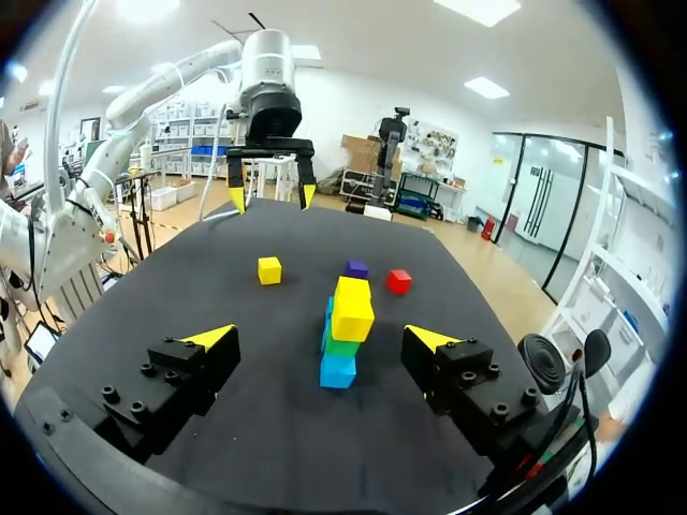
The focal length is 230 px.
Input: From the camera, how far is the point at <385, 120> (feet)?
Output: 7.5 ft
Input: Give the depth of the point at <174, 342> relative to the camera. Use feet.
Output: 0.2 ft
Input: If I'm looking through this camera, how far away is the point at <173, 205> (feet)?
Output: 8.5 ft
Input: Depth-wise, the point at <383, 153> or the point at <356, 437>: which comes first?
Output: the point at <356, 437>
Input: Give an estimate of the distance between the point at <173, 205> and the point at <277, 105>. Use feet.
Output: 10.4 ft
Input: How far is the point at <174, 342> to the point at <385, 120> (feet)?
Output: 9.2 ft
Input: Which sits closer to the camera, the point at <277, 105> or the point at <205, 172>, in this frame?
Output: the point at <277, 105>
